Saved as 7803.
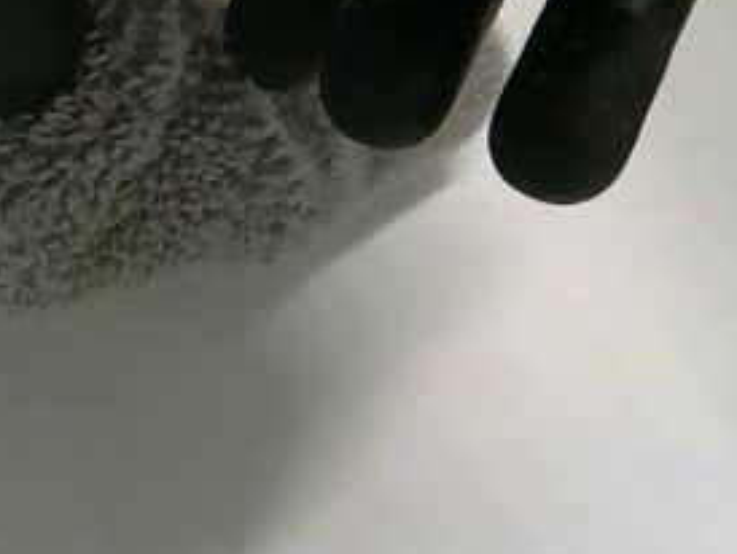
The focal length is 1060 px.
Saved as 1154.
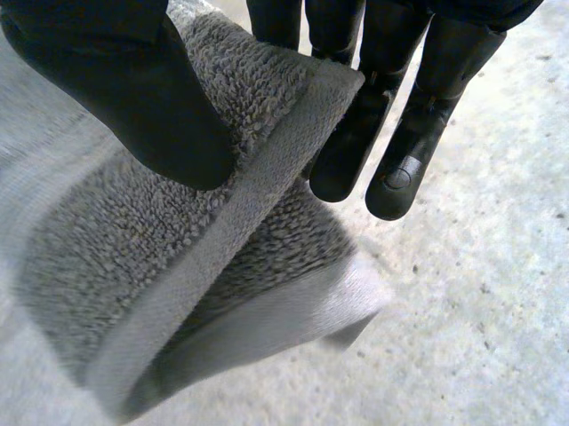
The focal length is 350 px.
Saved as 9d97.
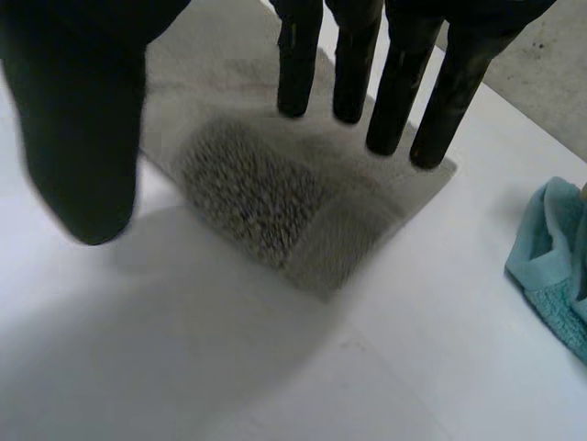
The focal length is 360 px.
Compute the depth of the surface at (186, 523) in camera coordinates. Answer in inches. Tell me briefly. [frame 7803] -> I'd estimate 6.7 inches.
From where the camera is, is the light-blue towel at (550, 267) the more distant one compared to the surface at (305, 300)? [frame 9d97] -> Yes
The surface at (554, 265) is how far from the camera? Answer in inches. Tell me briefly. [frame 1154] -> It's roughly 21.4 inches from the lens.
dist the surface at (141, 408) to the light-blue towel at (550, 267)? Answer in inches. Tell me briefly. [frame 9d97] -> That's roughly 8.2 inches.
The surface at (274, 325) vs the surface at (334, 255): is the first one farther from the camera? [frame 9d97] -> No
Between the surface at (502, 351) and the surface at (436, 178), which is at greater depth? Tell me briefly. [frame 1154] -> The surface at (436, 178), by depth.
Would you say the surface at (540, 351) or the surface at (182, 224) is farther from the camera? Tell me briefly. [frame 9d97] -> Farther: the surface at (540, 351)
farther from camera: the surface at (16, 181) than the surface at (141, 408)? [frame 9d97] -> Yes
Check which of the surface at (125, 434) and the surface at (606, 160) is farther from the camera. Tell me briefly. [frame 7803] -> The surface at (125, 434) is further away.
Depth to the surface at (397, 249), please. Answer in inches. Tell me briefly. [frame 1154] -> Somewhere near 21.5 inches.
